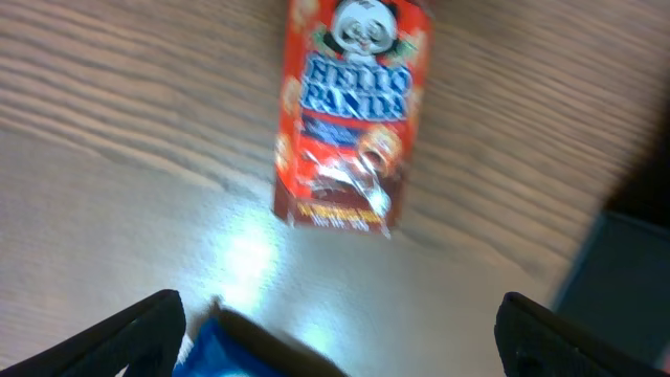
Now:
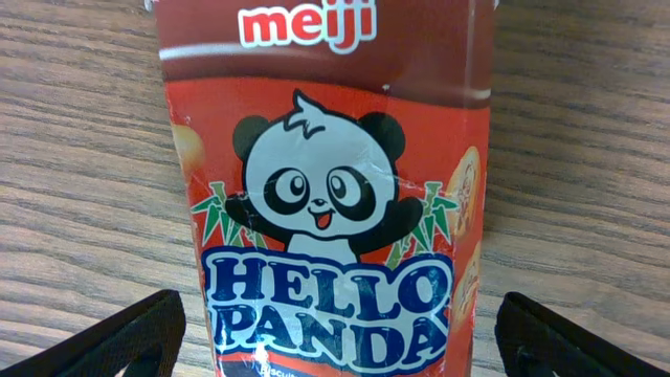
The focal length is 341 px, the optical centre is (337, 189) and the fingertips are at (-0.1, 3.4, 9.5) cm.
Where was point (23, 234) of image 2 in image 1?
[154, 69]
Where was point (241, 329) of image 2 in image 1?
[316, 100]
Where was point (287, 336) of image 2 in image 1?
[336, 107]
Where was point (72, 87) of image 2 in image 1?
out of view
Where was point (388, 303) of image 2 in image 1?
[386, 86]
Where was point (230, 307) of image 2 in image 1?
[315, 86]
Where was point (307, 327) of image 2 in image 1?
[347, 100]
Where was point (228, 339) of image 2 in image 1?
[309, 103]
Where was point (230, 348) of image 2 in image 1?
[309, 108]
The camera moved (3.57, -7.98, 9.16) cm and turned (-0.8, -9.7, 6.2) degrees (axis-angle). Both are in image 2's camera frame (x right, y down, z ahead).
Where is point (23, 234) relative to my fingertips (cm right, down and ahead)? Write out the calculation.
In image 1: (154, 69)
Lens distortion: small
Without the rotation = (154, 69) rotated by (0.8, 9.7, -6.2) degrees = (211, 89)
Parallax in x = 211 - 23 = 188 px
Pixels from centre = 211 - 337 = -126 px
Depth = (focal length * move right - pixels from centre * move ahead) / parallax = (341 * 3.57 - (-126) * 9.16) / 188 = (1217.37 - (-1154.16)) / 188 = 2371.53 / 188 = 12.6 cm
Right of the camera ≈ -11.8 cm
Down from the camera ≈ 1.7 cm
From the fingertips = (right, down, depth) - fingertips = (-11.8, 1.7, 12.6) - (-0.1, 3.4, 9.5) = (-11.7, -1.7, 3.1) cm
Is that point where the fingertips would close? no
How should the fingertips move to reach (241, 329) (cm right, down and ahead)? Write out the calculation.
In image 1: (316, 100)
Lens distortion: small
Without the rotation = (316, 100) rotated by (0.8, 9.7, -6.2) degrees = (364, 94)
Parallax in y = 94 - 329 = -235 px
Pixels from centre = 94 - 189 = -95 px
Depth = (focal length * move down - pixels from centre * move ahead) / parallax = (341 * (-7.98) - (-95) * 9.16) / (-235) = (-2721.18 - (-870.2)) / (-235) = -1850.98 / (-235) = 7.9 cm
Right of the camera = (x - centre x) * depth / focal length = (241 - 337) * 7.9 / 341 = -2.2 cm
Down from the camera = (y - centre y) * depth / focal length = (329 - 189) * 7.9 / 341 = 3.2 cm
From the fingertips = (right, down, depth) - fingertips = (-2.2, 3.2, 7.9) - (-0.1, 3.4, 9.5) = (-2.1, -0.2, -1.6) cm
Is that point where the fingertips would close? maybe
